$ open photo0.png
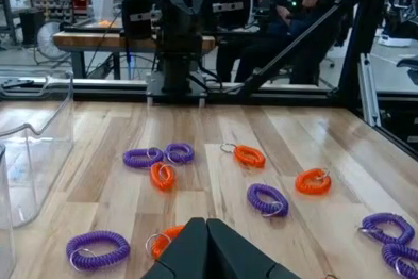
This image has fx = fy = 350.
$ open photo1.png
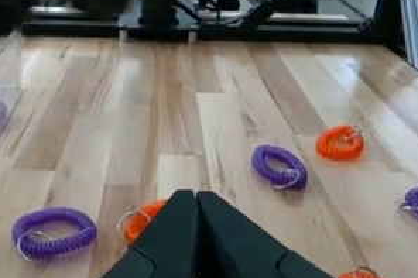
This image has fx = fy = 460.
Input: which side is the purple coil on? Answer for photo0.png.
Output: left
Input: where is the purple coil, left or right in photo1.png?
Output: left
